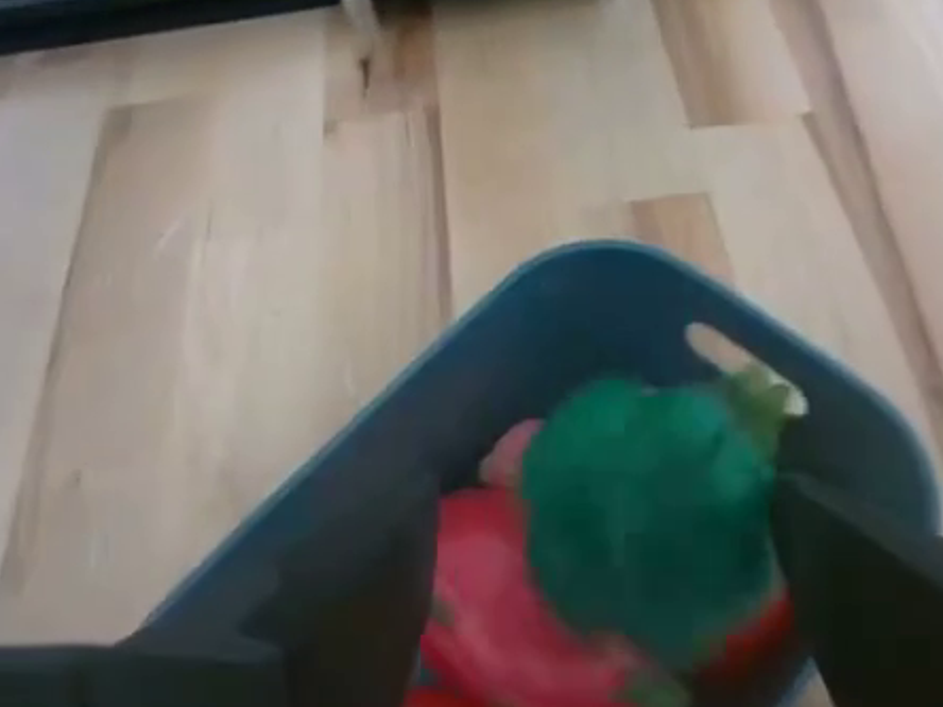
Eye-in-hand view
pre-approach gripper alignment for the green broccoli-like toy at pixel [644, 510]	0.2 inches to the right, then 0.2 inches down.
